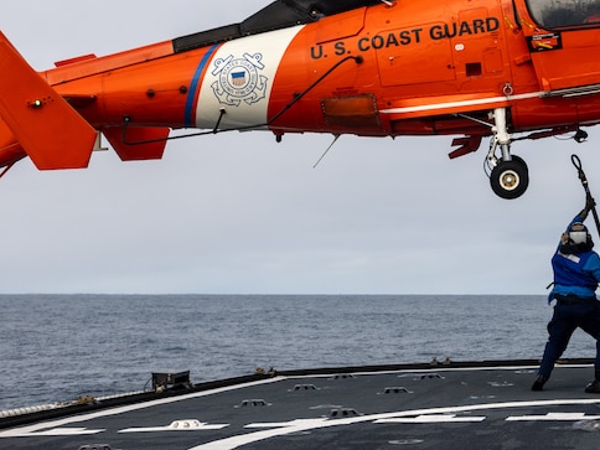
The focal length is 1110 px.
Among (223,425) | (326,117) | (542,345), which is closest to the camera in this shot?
(223,425)

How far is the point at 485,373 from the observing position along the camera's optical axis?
16927mm

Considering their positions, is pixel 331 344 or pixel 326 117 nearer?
pixel 326 117

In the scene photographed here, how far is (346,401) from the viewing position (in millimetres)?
13545

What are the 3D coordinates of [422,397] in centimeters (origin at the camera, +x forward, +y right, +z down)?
(1350, 148, 208)

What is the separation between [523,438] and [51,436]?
478cm

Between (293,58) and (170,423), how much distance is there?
242 inches

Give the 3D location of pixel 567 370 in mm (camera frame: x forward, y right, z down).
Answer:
(17315, 4208, 2300)

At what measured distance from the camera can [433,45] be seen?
15237mm

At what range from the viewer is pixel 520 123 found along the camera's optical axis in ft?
50.2

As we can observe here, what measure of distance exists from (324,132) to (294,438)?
7.43 m

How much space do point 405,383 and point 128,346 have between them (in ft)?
207

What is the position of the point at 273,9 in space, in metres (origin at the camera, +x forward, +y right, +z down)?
(16.41, -0.39, -3.18)

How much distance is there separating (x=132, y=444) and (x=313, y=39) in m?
7.52

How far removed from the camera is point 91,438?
434 inches

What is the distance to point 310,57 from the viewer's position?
623 inches

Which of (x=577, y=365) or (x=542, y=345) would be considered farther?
(x=542, y=345)

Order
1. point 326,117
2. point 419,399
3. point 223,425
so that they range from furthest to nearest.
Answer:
point 326,117
point 419,399
point 223,425

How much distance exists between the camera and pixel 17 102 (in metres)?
15.8

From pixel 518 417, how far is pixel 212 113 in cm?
739

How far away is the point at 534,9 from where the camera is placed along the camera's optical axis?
14.8m

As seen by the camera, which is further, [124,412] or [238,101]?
[238,101]

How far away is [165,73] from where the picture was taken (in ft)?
53.5
